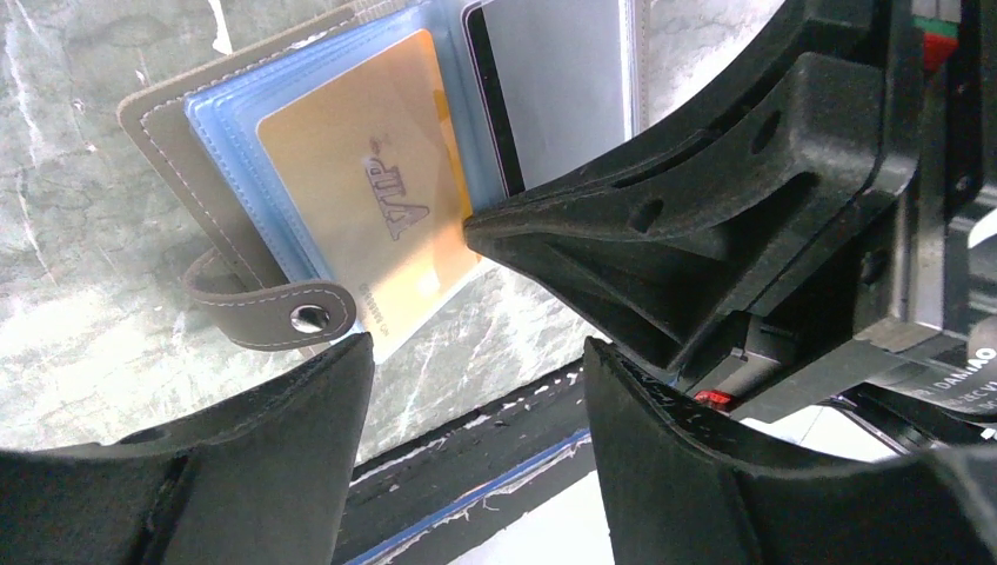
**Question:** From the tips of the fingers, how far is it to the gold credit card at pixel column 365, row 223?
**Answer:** 1.9 inches

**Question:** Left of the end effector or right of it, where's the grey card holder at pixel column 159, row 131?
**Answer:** Left

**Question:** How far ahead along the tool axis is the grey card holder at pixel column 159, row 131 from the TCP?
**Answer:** 0.7 inches

